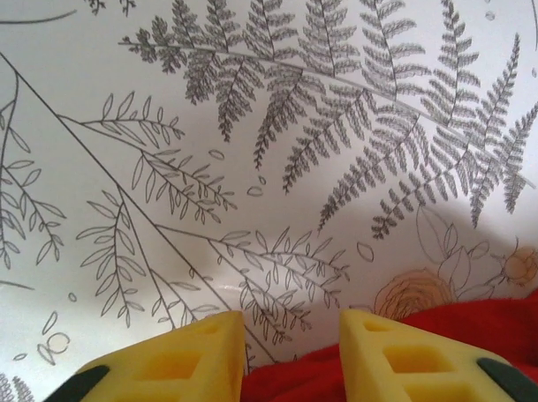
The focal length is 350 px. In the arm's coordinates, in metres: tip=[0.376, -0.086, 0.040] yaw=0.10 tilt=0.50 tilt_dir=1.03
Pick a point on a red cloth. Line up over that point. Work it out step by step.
Red cloth: at (523, 331)
Where the gripper would land: (269, 297)
Error right in the picture ≈ 0.102 m
Error up in the picture ≈ -0.022 m
Picture right, in the arm's axes = (cos(yaw), sin(yaw)) = (cos(0.10), sin(0.10)) = (0.995, 0.100)
Picture up, in the arm's axes = (-sin(yaw), cos(yaw)) = (-0.100, 0.995)
Move = error right * picture right + error up * picture up = 0.102 * (0.995, 0.100) + (-0.022) * (-0.100, 0.995) = (0.104, -0.012) m
New position = tip + move = (0.376, -0.086) + (0.104, -0.012) = (0.480, -0.098) m
Length of the move = sqrt(0.104^2 + (-0.012)^2) = 0.105 m
Already lined up (within 0.02 m)? 0.105 >= 0.02, so no
